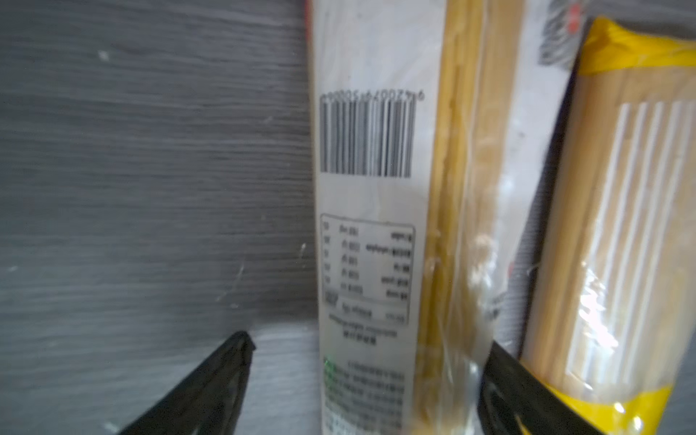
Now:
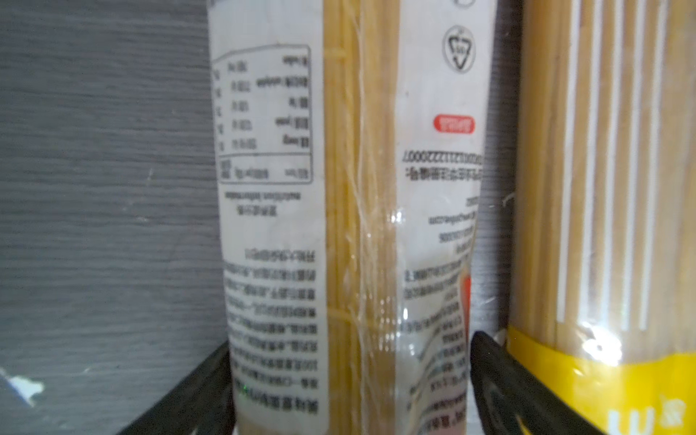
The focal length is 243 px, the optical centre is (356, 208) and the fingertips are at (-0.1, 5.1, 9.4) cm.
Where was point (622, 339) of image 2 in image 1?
[610, 390]
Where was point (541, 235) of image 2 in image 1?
[558, 310]
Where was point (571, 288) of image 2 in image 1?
[578, 354]
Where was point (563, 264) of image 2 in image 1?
[574, 336]
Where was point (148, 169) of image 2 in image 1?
[239, 266]
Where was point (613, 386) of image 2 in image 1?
[597, 418]
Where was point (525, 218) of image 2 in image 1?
[547, 295]
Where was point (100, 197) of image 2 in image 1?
[197, 290]
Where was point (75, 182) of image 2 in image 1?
[176, 280]
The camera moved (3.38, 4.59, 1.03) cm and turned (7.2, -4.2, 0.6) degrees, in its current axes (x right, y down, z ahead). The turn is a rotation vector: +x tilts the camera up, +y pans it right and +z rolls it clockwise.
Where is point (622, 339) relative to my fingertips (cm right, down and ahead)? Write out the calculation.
Same point in image 1: (610, 390)
Lens distortion: small
With the camera's turn undone = (610, 390) rotated by (-7.2, 4.2, -0.6) degrees = (688, 461)
Parallax in y = 461 - 339 = 122 px
Pixels from centre = 461 - 208 = 253 px
Depth = (focal length * move down - pixels from centre * move ahead) / parallax = (243 * 4.59 - 253 * 1.03) / 122 = (1115.37 - 260.59) / 122 = 854.78 / 122 = 7.0 cm
Right of the camera ≈ 7.7 cm
Down from the camera ≈ 3.6 cm
From the fingertips = (right, down, depth) - fingertips = (7.7, 3.6, 7.0) - (-0.1, 5.1, 9.4) = (7.8, -1.5, -2.4) cm
Between the fingers? no
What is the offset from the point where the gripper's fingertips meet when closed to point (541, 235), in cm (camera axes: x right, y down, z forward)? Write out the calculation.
Same point in image 1: (558, 310)
Lens distortion: small
With the camera's turn undone = (558, 310) rotated by (-7.2, 4.2, -0.6) degrees = (607, 355)
Parallax in y = 355 - 235 = 120 px
Pixels from centre = 355 - 208 = 147 px
Depth = (focal length * move down - pixels from centre * move ahead) / parallax = (243 * 4.59 - 147 * 1.03) / 120 = (1115.37 - 151.41) / 120 = 963.96 / 120 = 8.0 cm
Right of the camera = (x - centre x) * depth / focal length = (541 - 356) * 8.0 / 243 = 6.1 cm
Down from the camera = (y - centre y) * depth / focal length = (235 - 208) * 8.0 / 243 = 0.9 cm
From the fingertips = (right, down, depth) - fingertips = (6.1, 0.9, 8.0) - (-0.1, 5.1, 9.4) = (6.2, -4.2, -1.4) cm
Between the fingers? no
